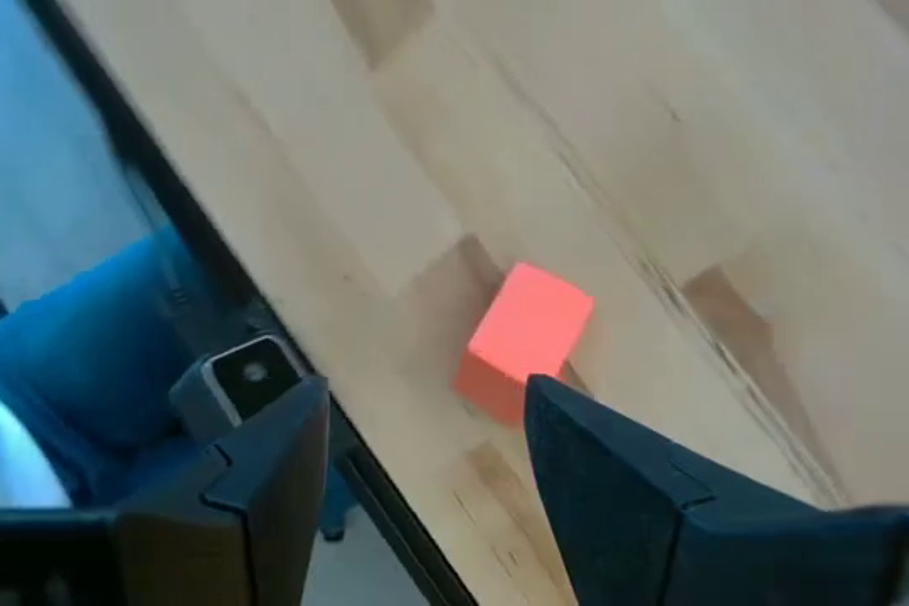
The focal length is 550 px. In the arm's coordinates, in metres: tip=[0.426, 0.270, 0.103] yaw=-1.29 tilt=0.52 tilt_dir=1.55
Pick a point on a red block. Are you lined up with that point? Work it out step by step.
Red block: pixel (526, 339)
Where the gripper would land: (538, 313)
Gap right in the picture ~ -0.002 m
Gap up in the picture ~ -0.008 m
Picture right, in the arm's axes = (cos(yaw), sin(yaw)) = (cos(-1.29), sin(-1.29)) = (0.277, -0.961)
Picture up, in the arm's axes = (-sin(yaw), cos(yaw)) = (0.961, 0.277)
Move = gap right * picture right + gap up * picture up = -0.002 * (0.277, -0.961) + (-0.008) * (0.961, 0.277) = (-0.008, 0.000) m
Target = tip + move = (0.426, 0.270) + (-0.008, 0.000) = (0.418, 0.270) m
Length of the move = sqrt((-0.008)**2 + 0.000**2) = 0.008 m
Lined up (within 0.02 m)? 0.008 < 0.02, so yes
